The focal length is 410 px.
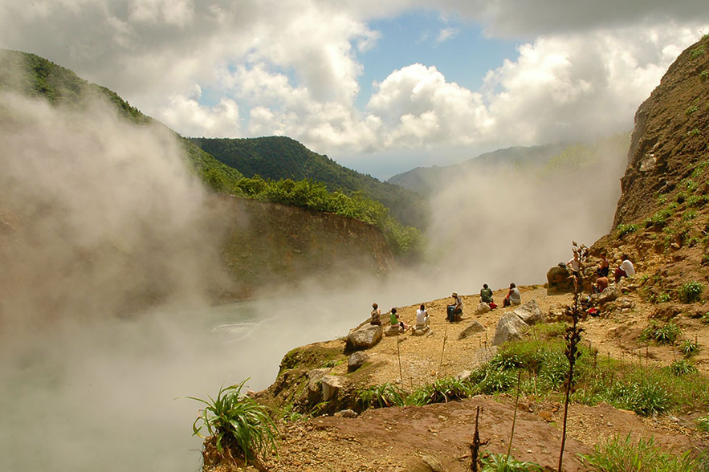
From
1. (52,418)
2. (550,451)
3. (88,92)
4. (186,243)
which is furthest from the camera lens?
(88,92)

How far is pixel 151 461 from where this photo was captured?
11.7 metres

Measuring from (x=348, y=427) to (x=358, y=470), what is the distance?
109 centimetres

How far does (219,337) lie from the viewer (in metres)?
23.0

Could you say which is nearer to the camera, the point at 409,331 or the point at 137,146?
the point at 409,331

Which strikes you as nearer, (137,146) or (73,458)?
(73,458)

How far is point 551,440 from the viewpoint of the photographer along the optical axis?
188 inches

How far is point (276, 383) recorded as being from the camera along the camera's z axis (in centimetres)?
1276

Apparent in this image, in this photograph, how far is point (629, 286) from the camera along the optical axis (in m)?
11.7

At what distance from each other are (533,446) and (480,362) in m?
3.66

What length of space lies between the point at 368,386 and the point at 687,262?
958cm

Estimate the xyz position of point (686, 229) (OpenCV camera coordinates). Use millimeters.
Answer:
(10331, -180, 12282)

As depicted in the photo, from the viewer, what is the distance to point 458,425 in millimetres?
5296

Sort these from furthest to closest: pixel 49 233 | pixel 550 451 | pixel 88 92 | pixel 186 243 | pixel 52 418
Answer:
1. pixel 88 92
2. pixel 186 243
3. pixel 49 233
4. pixel 52 418
5. pixel 550 451

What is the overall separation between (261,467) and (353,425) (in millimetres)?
1463

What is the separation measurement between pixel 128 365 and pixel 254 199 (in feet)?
61.2

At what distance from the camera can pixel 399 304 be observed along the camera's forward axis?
115 ft

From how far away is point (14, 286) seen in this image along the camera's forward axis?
890 inches

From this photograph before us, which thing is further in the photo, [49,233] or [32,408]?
[49,233]

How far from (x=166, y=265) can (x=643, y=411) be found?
28.8 meters

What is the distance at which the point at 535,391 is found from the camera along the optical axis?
637cm

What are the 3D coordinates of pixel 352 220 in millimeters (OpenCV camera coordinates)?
(-87, -1478, 39864)

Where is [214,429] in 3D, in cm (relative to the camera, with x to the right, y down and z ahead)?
(-155, 217, 464)
